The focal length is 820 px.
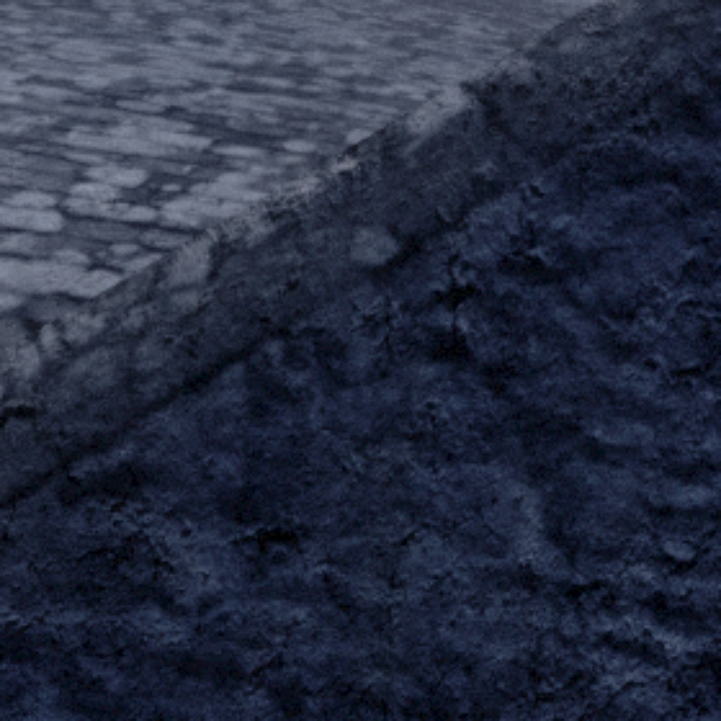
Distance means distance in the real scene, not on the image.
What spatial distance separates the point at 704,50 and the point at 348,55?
4.71 m

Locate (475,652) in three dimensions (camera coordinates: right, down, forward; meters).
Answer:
(0.26, 0.62, 1.80)

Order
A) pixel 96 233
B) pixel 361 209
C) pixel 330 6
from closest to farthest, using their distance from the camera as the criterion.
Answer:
pixel 361 209 → pixel 96 233 → pixel 330 6

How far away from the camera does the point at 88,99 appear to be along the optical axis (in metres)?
5.15

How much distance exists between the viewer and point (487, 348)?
186cm

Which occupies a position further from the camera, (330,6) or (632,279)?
(330,6)

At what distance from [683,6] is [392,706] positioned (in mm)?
1812

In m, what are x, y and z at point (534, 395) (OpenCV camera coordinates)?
(0.40, 0.08, 1.84)

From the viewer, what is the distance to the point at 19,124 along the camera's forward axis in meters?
4.79

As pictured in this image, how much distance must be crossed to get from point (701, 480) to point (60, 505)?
139 centimetres

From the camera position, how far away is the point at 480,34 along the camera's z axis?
716 cm

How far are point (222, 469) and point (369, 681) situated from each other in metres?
0.54

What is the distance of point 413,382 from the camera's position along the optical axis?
6.09ft

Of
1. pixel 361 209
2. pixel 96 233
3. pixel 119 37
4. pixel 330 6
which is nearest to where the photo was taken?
pixel 361 209

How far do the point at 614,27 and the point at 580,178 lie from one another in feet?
1.49

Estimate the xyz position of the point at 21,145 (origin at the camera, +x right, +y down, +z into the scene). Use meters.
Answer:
(-1.72, -1.14, 4.60)

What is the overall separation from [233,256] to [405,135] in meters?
0.50

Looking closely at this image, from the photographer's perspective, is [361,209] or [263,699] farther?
[361,209]

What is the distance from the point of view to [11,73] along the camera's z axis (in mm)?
5363

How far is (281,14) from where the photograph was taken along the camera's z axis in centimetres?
707

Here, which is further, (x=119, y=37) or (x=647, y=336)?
(x=119, y=37)

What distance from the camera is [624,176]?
1889 millimetres

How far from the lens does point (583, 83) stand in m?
1.93
